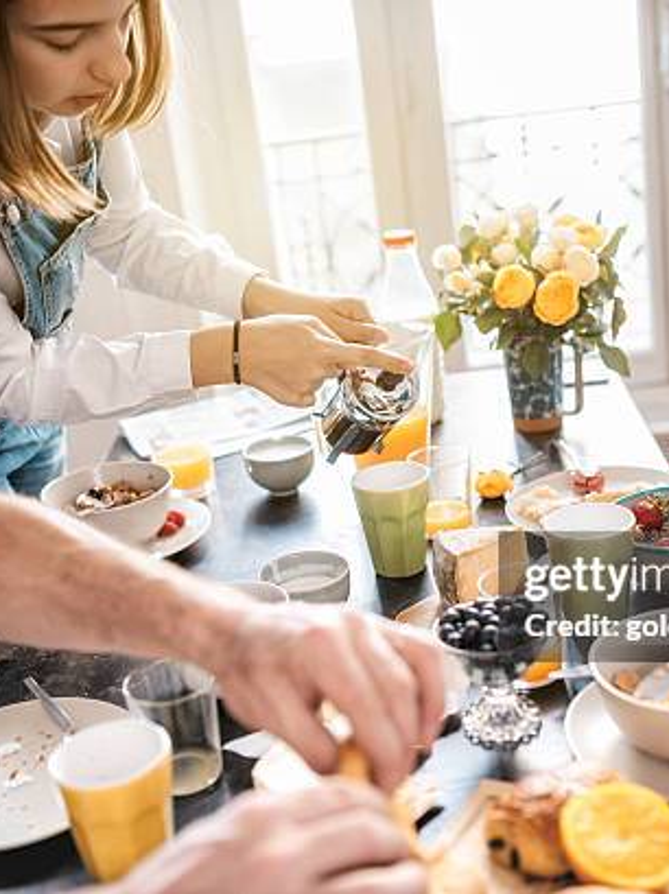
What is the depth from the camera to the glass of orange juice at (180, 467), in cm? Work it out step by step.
Edges: (151, 458), (214, 458)
Physical size parallel to the image plane ≈ 9.4 cm
Size in pixels = 214 - 151 = 63 px
Focal length ≈ 1180 px
Depth = focal length * physical size / size in pixels = 1180 * 9.4 / 63 = 176.1 cm
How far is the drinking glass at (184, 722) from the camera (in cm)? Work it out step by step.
Edges: (148, 662), (214, 786)
Physical size parallel to the image plane ≈ 12.5 cm
Size in pixels = sqrt((214 - 148)^2 + (786 - 662)^2) = 140 px
Depth = focal length * physical size / size in pixels = 1180 * 12.5 / 140 = 105.4 cm
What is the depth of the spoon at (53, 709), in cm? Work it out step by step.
Edges: (24, 679), (74, 732)
Physical size parallel to the image plane ≈ 7.4 cm
Size in pixels = sqrt((74 - 24)^2 + (732 - 679)^2) = 73 px
Depth = focal length * physical size / size in pixels = 1180 * 7.4 / 73 = 119.6 cm
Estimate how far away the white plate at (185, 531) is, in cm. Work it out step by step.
Edges: (196, 500), (166, 559)
Physical size parallel to the image plane ≈ 9.2 cm
Size in pixels = sqrt((196 - 166)^2 + (559 - 500)^2) = 66 px
Depth = focal length * physical size / size in pixels = 1180 * 9.2 / 66 = 164.5 cm
